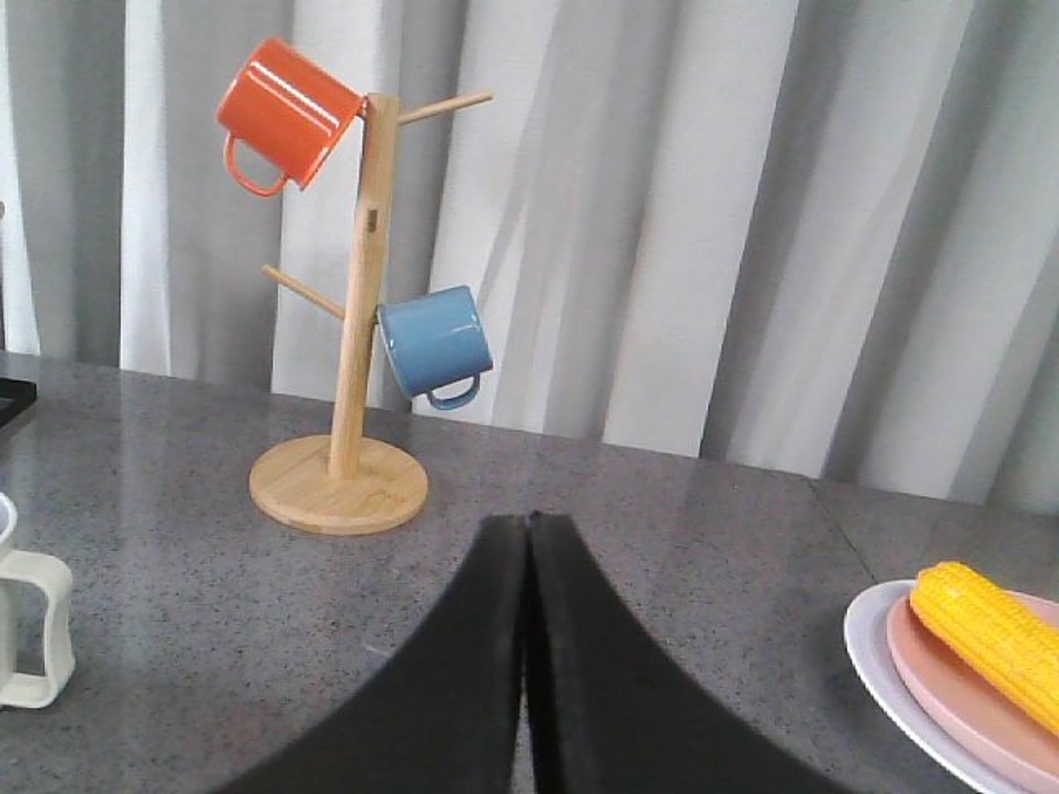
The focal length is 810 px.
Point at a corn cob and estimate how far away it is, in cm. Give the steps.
Pixel: (990, 629)
Edge pixels: (976, 669), (1027, 608)
Size in pixels = √((1027 - 976)² + (669 - 608)²) = 80 px
Actual size ≈ 4.7 cm
Depth = focal length · actual size / size in pixels = 810 · 4.7 / 80 = 47.6 cm
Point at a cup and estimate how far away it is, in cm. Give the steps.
Pixel: (436, 343)
Edge pixels: (391, 364), (484, 337)
Size in pixels = √((484 - 391)² + (364 - 337)²) = 97 px
Actual size ≈ 6.7 cm
Depth = focal length · actual size / size in pixels = 810 · 6.7 / 97 = 55.9 cm
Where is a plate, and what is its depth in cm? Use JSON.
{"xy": [866, 616], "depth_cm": 52.4}
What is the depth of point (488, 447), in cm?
72.4
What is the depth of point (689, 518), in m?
0.669
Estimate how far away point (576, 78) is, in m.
0.643
